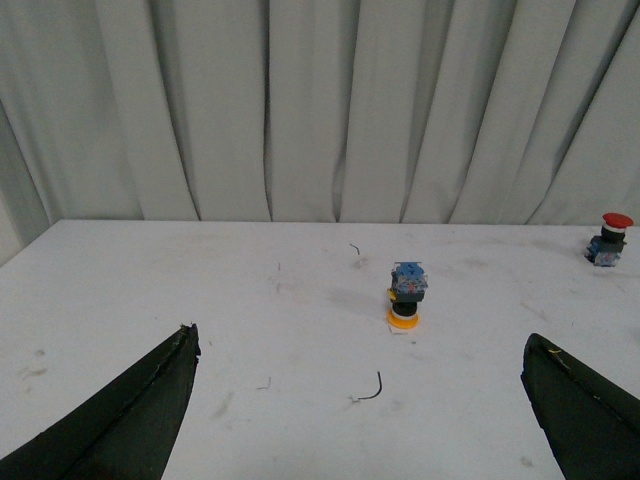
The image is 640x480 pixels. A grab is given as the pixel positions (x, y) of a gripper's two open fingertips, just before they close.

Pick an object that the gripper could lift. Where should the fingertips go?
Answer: [[373, 283], [440, 301]]

